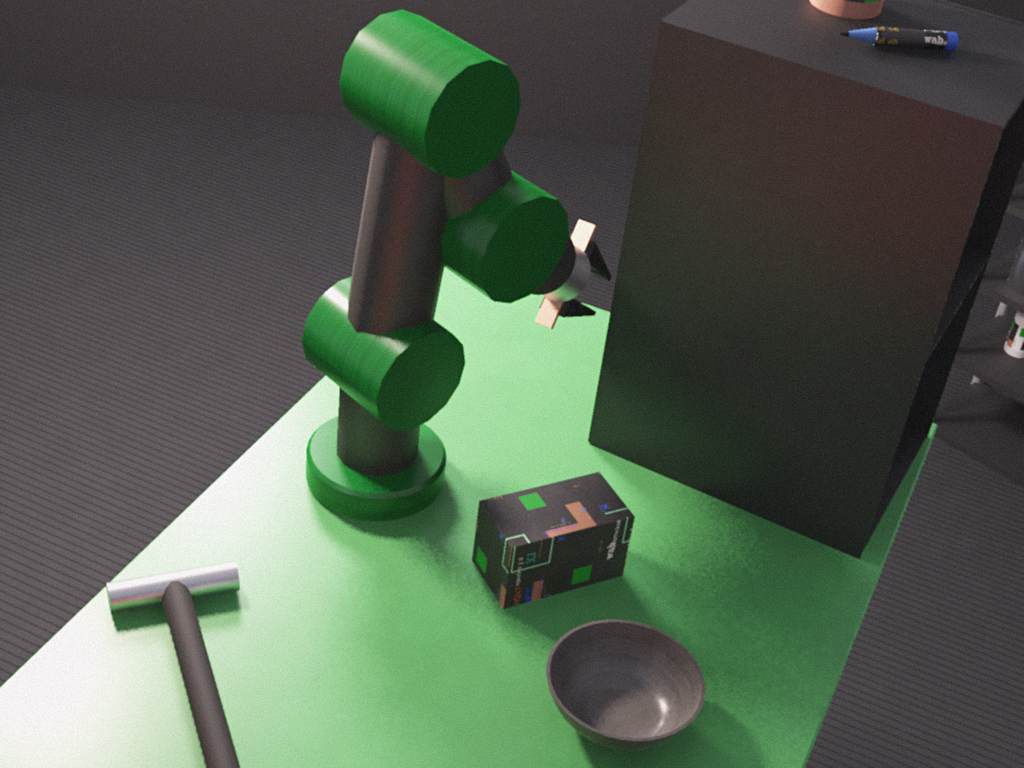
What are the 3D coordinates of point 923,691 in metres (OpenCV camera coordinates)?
(0.700, 0.523, 2.515)

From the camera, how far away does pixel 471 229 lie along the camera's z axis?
124.5cm

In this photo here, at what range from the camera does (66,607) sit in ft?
8.075

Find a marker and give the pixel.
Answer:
(906,38)

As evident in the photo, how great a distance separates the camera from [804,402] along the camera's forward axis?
1368 millimetres

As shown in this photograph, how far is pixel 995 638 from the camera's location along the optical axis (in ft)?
8.654

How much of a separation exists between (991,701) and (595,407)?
1351mm

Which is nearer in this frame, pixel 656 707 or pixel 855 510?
pixel 656 707

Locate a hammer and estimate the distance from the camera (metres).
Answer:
[188, 643], 1.213 metres

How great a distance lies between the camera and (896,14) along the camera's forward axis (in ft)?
4.349

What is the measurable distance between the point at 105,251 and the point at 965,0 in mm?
2243

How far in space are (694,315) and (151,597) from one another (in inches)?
21.70

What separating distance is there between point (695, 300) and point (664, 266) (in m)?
0.043

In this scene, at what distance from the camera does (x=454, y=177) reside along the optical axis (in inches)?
47.88

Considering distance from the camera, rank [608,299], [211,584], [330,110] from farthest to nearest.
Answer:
1. [330,110]
2. [608,299]
3. [211,584]

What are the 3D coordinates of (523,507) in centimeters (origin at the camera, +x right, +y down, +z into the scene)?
(1.0, 11.0, 131.9)

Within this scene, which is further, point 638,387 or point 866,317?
point 638,387

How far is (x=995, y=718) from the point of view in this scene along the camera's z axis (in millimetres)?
2482

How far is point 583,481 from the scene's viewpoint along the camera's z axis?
4.451ft
